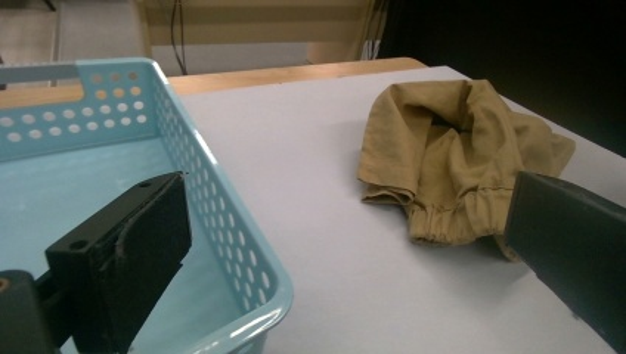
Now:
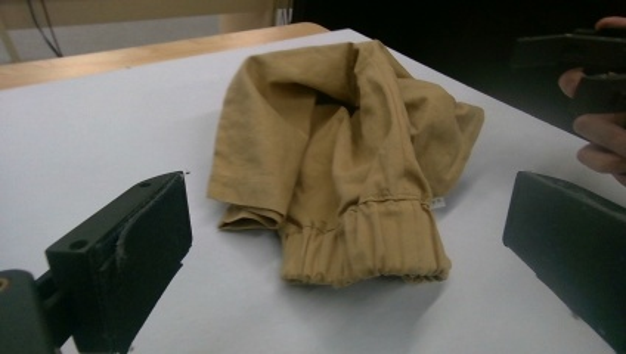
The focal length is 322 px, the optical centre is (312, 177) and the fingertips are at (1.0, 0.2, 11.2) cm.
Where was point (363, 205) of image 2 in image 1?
[482, 190]
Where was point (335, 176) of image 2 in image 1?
[455, 172]
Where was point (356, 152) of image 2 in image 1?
[468, 159]
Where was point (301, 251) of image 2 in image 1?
[427, 220]
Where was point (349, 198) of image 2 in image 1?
[469, 186]
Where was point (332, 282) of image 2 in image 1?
[452, 241]
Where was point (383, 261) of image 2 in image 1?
[497, 224]
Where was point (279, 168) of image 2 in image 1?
[412, 163]
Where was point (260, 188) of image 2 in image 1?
[399, 174]
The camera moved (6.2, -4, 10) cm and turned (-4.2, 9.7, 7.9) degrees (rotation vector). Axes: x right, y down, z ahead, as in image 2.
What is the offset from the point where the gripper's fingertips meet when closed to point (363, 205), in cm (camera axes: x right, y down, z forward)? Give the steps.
Same point in image 1: (482, 190)
Lens distortion: small
With the camera's turn undone = (482, 190) rotated by (4.2, -9.7, -7.9) degrees = (416, 148)
Shift in y = 148 - 205 = -57 px
Pixels from centre = 148 - 177 = -29 px
Depth = (focal length * move down - pixels from centre * move ahead) / shift = (322 * (-4) - (-29) * 10) / (-57) = (-1288 - (-290)) / (-57) = -998 / (-57) = 17.5 cm
Right of the camera = (x - centre x) * depth / focal length = (363 - 312) * 17.5 / 322 = 2.8 cm
Down from the camera = (y - centre y) * depth / focal length = (205 - 177) * 17.5 / 322 = 1.5 cm
Offset = (right, down, depth) - fingertips = (2.8, 1.5, 17.5) - (1.0, 0.2, 11.2) = (1.8, 1.3, 6.3) cm
Is that point where the fingertips would close? no
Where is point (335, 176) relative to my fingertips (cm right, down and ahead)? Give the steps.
Same point in image 1: (455, 172)
Lens distortion: small
With the camera's turn undone = (455, 172) rotated by (4.2, -9.7, -7.9) degrees = (391, 134)
Shift in x = 391 - 335 = 56 px
Pixels from centre = 391 - 312 = 79 px
Depth = (focal length * move right - pixels from centre * move ahead) / shift = (322 * 6.2 - 79 * 10) / 56 = (1996.4 - 790) / 56 = 1206.4 / 56 = 21.5 cm
Right of the camera = (x - centre x) * depth / focal length = (335 - 312) * 21.5 / 322 = 1.5 cm
Down from the camera = (y - centre y) * depth / focal length = (176 - 177) * 21.5 / 322 = -0.1 cm
Offset = (right, down, depth) - fingertips = (1.5, -0.1, 21.5) - (1.0, 0.2, 11.2) = (0.5, -0.3, 10.3) cm
Is that point where the fingertips would close? no
